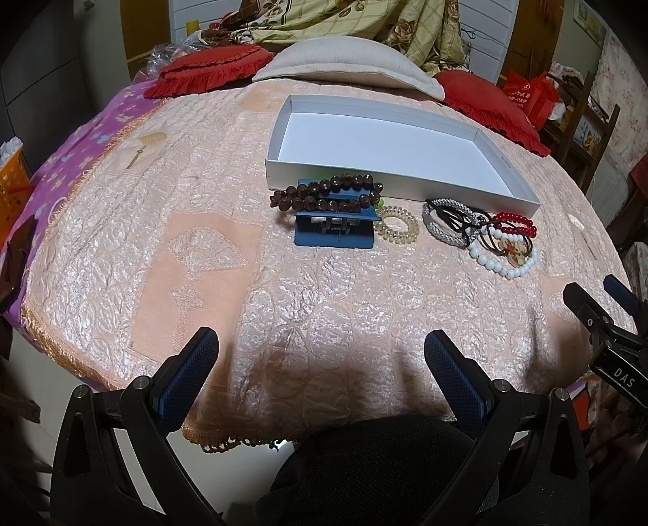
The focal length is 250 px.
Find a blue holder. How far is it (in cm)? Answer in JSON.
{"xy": [309, 234], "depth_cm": 19.1}
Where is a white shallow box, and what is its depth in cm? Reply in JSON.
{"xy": [424, 155], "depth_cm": 28.9}
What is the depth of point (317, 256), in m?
0.187
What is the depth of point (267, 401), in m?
0.128
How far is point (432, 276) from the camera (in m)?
0.184
